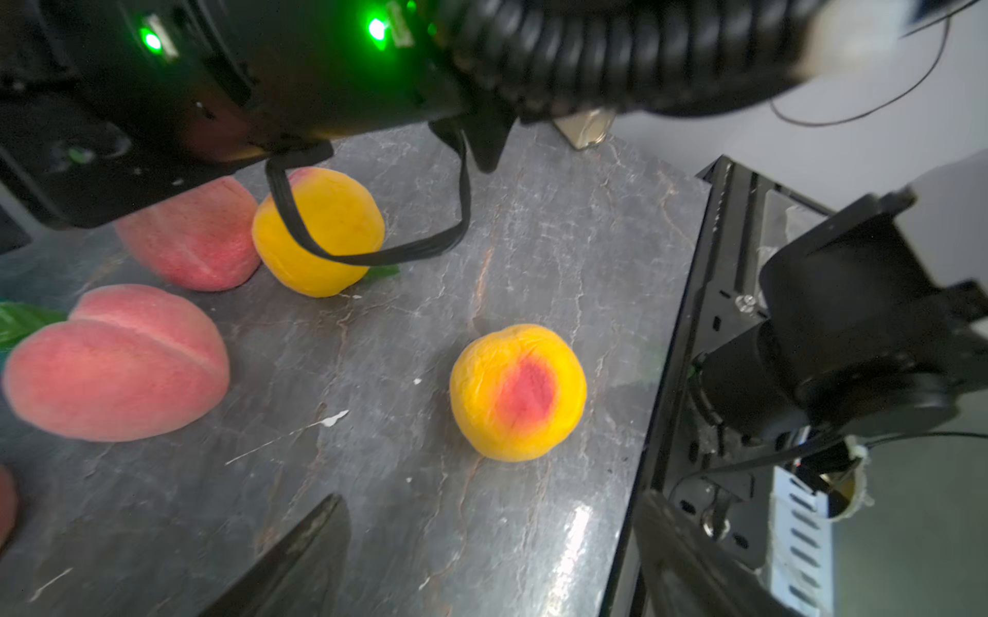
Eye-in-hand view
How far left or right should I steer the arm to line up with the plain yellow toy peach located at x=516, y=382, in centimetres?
right: 1.3 cm
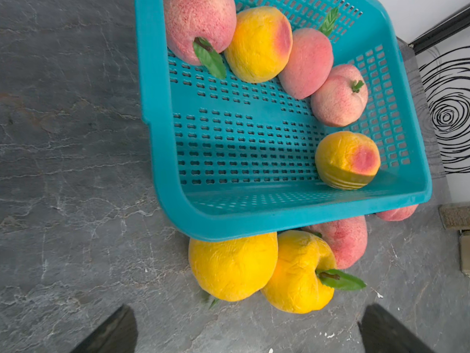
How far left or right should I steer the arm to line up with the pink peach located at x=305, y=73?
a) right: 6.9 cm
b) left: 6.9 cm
a) right: 6.9 cm
